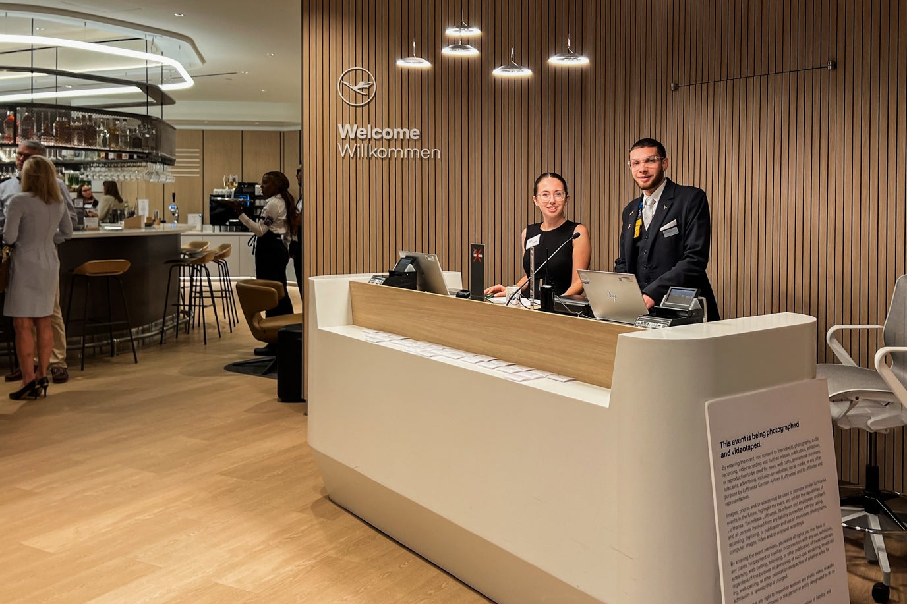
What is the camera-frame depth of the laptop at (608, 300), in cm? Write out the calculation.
Edges: (579, 270), (647, 312)
True size across the line of sight ≈ 29.6 cm
Size in the image = √((647 - 579)² + (312 - 270)²) = 80 px
Focal length ≈ 820 px
Depth = focal length · true size / size in the image = 820 · 29.6 / 80 = 303.4 cm
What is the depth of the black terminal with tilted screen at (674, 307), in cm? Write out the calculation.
Edges: (634, 322), (706, 312)
True size across the line of sight ≈ 25.7 cm
Size in the image = √((706 - 634)² + (322 - 312)²) = 73 px
Depth = focal length · true size / size in the image = 820 · 25.7 / 73 = 288.7 cm
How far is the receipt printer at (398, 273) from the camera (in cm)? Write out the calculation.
Edges: (382, 283), (417, 283)
True size across the line of sight ≈ 19.0 cm
Size in the image = 417 - 382 = 35 px
Depth = focal length · true size / size in the image = 820 · 19.0 / 35 = 445.1 cm
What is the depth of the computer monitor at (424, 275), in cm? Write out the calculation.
Edges: (400, 251), (448, 295)
True size across the line of sight ≈ 33.7 cm
Size in the image = √((448 - 400)² + (295 - 251)²) = 65 px
Depth = focal length · true size / size in the image = 820 · 33.7 / 65 = 425.1 cm
